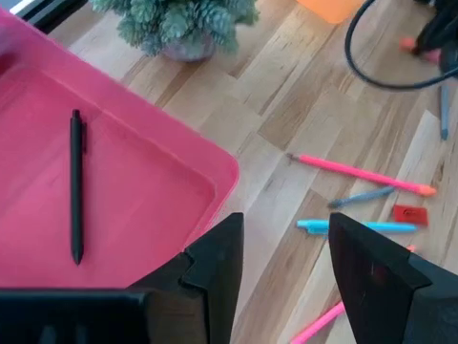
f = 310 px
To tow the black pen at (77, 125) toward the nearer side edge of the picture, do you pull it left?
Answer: Yes
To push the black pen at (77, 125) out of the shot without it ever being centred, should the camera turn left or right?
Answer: Right
